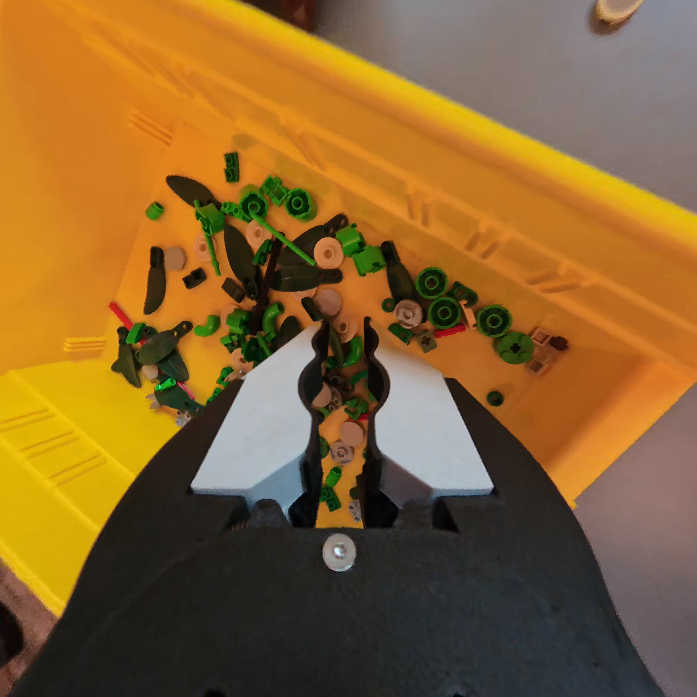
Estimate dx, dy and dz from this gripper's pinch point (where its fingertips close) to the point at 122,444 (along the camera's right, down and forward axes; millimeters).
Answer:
(-141, 75, 31)

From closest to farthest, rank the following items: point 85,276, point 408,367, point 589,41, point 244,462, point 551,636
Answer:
point 551,636
point 244,462
point 408,367
point 589,41
point 85,276

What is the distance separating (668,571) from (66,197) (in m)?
0.373

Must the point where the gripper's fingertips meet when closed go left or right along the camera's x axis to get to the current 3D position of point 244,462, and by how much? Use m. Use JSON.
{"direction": "left", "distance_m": 0.024}

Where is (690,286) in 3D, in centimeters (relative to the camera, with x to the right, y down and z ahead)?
(6.7, -1.2, 5.7)

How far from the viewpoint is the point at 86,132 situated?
15.5 centimetres

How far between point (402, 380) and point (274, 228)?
0.130 meters

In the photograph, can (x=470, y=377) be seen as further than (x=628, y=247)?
Yes

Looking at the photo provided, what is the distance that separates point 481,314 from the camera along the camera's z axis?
145 mm

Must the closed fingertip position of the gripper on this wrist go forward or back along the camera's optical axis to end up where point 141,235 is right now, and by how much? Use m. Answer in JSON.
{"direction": "forward", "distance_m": 0.050}

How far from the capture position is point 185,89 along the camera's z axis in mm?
121

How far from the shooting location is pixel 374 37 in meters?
0.148

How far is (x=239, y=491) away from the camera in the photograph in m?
0.063

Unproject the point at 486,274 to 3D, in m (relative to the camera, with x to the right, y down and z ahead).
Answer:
(0.054, -0.029, 0.115)

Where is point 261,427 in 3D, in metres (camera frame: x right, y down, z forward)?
(-0.023, 0.021, 0.078)

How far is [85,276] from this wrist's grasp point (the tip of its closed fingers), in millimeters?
181

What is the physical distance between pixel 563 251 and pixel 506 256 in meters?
0.021

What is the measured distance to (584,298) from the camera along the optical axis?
0.088 metres

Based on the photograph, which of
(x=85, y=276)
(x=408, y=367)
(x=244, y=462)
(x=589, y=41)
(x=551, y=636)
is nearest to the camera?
(x=551, y=636)

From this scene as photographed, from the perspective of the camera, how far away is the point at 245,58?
0.075m

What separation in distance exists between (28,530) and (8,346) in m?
0.115

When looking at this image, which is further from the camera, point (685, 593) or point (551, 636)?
point (685, 593)

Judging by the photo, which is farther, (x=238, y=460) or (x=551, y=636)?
(x=238, y=460)

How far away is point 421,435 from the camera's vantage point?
0.249 ft

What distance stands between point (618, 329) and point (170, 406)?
24.2cm

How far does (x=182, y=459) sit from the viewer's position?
70mm

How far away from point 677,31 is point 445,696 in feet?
0.733
